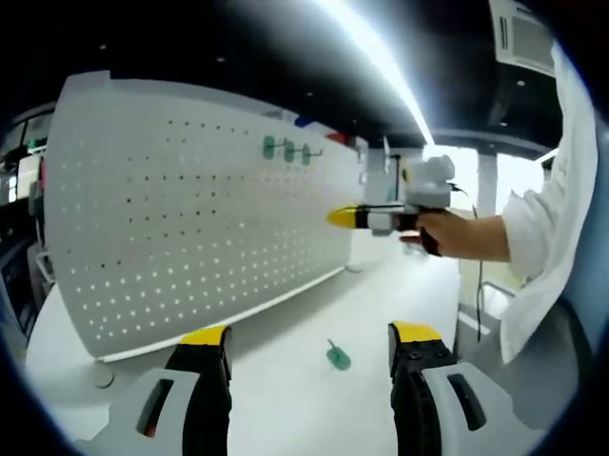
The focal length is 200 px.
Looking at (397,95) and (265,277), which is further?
(397,95)

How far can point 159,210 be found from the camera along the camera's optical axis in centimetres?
21.2

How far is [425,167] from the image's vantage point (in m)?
0.22

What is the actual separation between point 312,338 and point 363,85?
3462 mm

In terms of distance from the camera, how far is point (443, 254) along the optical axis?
0.24 metres

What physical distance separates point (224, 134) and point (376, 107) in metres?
3.95

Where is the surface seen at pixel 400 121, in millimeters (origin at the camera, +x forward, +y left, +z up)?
(3600, -2026, 2433)

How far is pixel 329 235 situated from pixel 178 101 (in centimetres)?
45.5

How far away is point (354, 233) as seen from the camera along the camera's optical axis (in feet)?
3.92

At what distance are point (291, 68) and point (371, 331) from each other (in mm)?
3034

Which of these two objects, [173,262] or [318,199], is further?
[318,199]

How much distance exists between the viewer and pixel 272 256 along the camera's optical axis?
0.39 metres

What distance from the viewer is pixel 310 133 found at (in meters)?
0.41

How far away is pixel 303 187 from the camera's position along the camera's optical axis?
1.378ft

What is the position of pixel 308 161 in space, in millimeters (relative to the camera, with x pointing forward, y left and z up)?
(419, -3, 152)

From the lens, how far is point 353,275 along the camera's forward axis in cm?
58.2

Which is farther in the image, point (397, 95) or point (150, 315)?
point (397, 95)

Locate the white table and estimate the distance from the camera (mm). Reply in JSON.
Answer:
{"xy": [285, 323], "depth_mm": 348}
